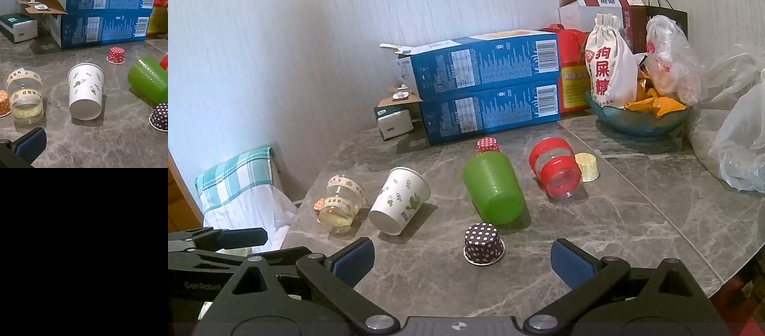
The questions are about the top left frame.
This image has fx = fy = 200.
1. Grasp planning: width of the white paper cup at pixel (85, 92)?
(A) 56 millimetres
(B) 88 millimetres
(A)
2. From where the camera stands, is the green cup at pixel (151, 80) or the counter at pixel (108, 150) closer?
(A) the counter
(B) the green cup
(A)
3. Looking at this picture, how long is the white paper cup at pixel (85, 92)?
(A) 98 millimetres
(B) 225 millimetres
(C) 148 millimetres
(A)
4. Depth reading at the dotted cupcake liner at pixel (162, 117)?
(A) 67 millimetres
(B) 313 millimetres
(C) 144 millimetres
(B)
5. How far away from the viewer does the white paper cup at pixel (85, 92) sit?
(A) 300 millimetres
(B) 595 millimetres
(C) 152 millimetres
(A)
